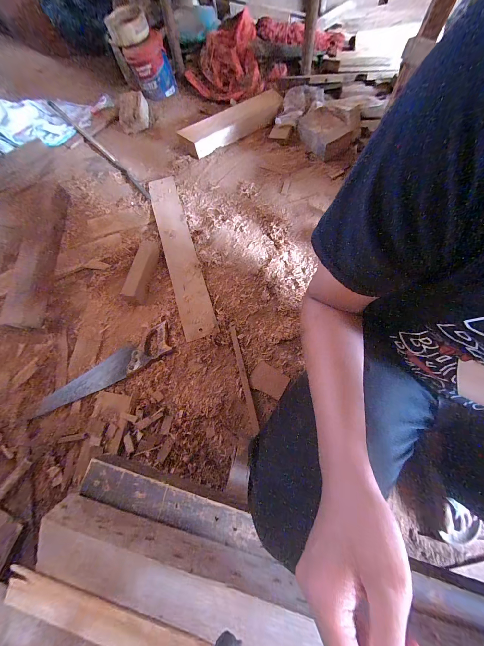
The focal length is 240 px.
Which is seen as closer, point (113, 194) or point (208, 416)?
point (208, 416)

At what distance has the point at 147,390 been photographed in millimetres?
717

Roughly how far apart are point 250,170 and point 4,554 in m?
1.445

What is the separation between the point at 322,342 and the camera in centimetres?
33.5

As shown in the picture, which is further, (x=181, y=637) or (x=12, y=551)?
(x=12, y=551)

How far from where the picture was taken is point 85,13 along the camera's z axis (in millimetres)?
1092

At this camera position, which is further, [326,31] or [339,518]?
[326,31]

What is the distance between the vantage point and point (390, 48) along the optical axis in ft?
3.467

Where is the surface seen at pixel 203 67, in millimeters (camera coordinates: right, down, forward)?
(-182, -1203, 1113)

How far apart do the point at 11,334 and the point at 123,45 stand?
1.264m

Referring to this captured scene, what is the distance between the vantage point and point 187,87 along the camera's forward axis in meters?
1.140

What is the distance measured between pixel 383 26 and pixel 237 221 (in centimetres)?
118.2

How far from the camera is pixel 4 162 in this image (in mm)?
1046

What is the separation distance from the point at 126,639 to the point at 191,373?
497 millimetres

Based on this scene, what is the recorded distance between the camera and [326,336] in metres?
0.336

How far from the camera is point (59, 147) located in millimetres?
1074

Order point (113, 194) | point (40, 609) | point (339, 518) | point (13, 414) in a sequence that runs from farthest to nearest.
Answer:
point (113, 194), point (13, 414), point (40, 609), point (339, 518)

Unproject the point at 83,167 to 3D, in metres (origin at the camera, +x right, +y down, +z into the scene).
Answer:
(-0.711, -0.696, 1.059)

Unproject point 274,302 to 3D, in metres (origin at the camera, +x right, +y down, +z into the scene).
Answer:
(0.115, -0.072, 0.823)

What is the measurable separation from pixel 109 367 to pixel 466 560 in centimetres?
106.2

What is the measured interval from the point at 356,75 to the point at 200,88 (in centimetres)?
71.9

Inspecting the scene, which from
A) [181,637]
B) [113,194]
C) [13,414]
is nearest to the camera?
[181,637]

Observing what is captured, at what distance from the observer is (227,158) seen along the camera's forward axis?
1.025 m
